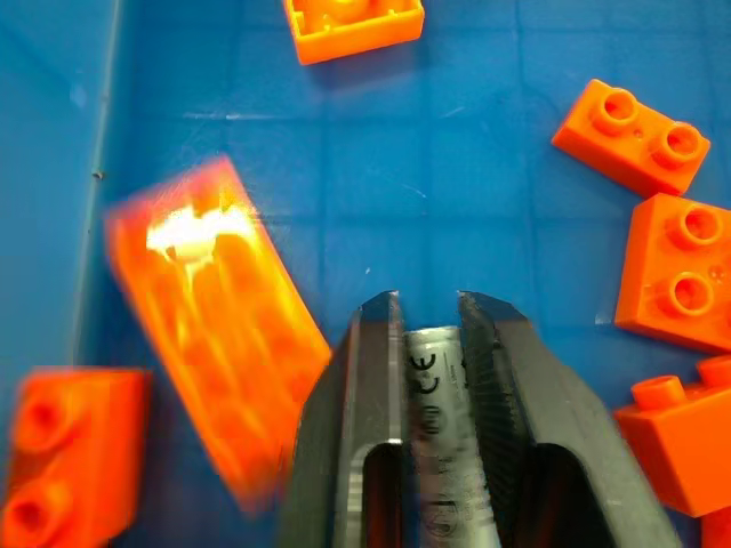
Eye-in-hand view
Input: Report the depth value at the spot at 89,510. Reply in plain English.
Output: The camera is separated from the spot at 89,510 by 81mm.
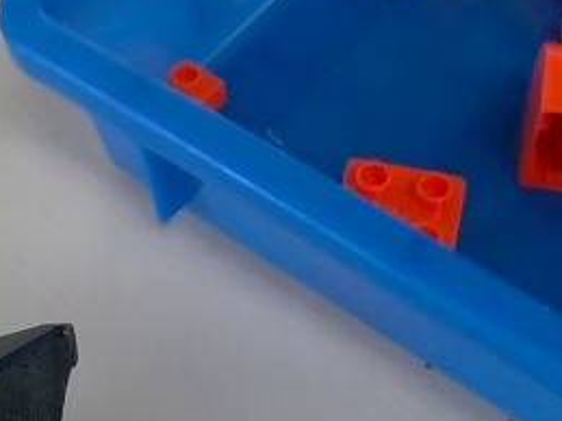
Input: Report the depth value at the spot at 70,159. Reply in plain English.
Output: The camera is separated from the spot at 70,159 by 240mm.
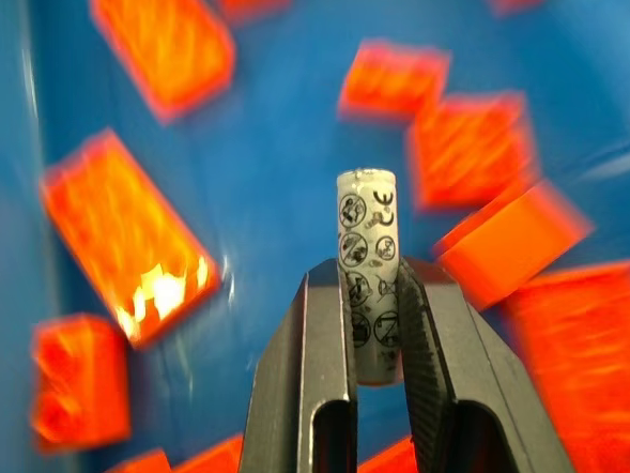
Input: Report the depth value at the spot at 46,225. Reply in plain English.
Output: The camera is separated from the spot at 46,225 by 163mm.
